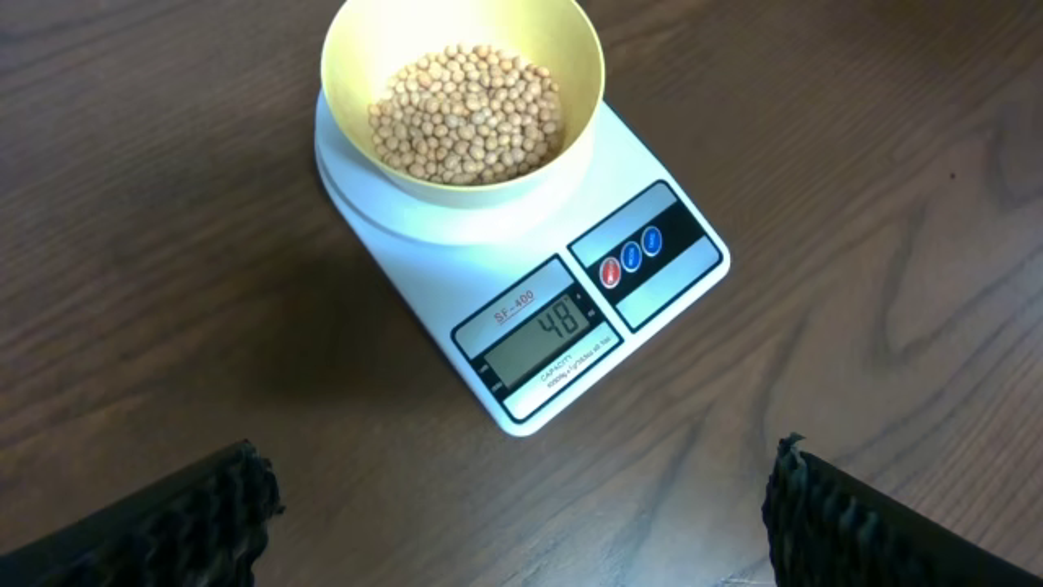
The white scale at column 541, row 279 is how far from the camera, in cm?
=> about 26.3 centimetres
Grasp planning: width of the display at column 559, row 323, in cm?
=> about 1.9 centimetres
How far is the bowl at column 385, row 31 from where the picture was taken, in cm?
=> about 24.7 centimetres
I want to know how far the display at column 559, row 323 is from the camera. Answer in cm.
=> about 26.0 centimetres
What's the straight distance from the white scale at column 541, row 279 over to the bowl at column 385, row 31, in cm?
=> about 13.8 centimetres
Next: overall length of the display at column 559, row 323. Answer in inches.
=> about 2.0 inches
